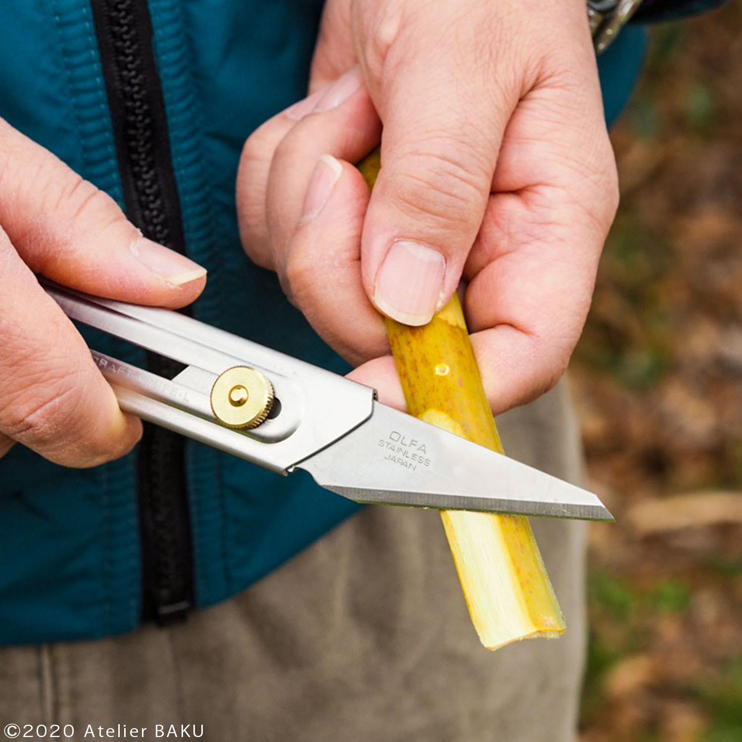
1. With the gripper opened to 2 inches, will the yellow bamboo stick fit between the fingers? Return a boolean.
True
2. Edge to edge, how wide is the knurled brass knob?
0.6 inches
3. How far into the scene is the knurled brass knob, counting from the camera?
11.6 inches
4. depth from camera for the yellow bamboo stick
11.3 inches
5. From this vantage point, how far off is the stainless steel blade?
11.3 inches
